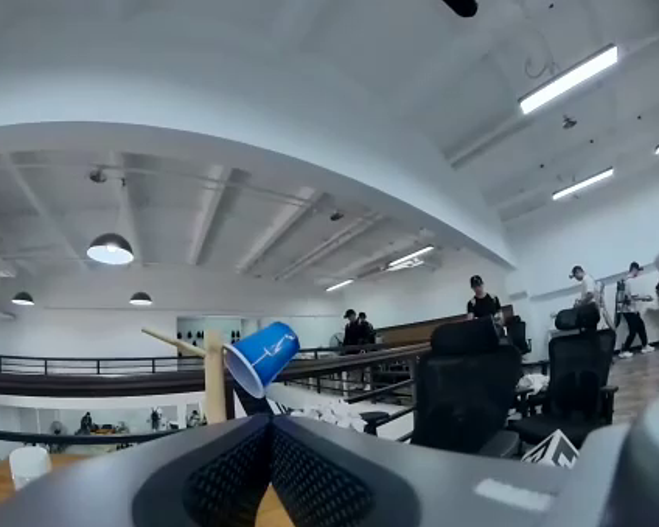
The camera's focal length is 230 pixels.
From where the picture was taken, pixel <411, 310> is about 6.58 m away.
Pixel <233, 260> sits 6.09 m from the camera.
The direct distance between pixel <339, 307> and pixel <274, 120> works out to 7.47 m.
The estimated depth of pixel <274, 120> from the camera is 1.39 m.
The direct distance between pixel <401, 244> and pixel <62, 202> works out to 7.12 m.
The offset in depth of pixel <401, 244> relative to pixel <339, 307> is -2.26 m.
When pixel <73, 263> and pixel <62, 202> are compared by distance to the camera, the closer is pixel <62, 202>.
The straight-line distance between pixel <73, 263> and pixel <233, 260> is 4.40 m.
